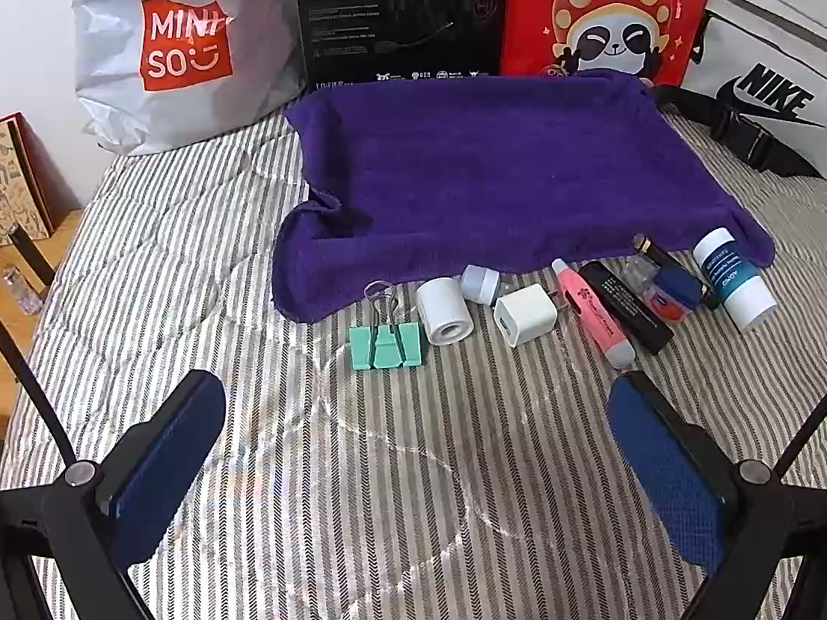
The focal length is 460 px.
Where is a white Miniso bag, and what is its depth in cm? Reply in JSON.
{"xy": [182, 32], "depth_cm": 32.2}
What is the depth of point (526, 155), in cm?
39.7
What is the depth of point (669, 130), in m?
0.382
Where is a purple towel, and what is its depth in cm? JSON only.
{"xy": [431, 177], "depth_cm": 37.6}
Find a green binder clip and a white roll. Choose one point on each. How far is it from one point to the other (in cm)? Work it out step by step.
Green binder clip: pixel (381, 342), depth ≈ 26.5 cm
White roll: pixel (444, 312), depth ≈ 26.6 cm
Difference in the image plane ≈ 4.1 cm
Depth difference = 26.6 - 26.5 = 0.1 cm
Distance = sqrt(difference in the image plane^2 + depth difference^2) = sqrt(4.1^2 + 0.1^2) = 4.1 cm
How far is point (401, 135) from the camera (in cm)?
41.7
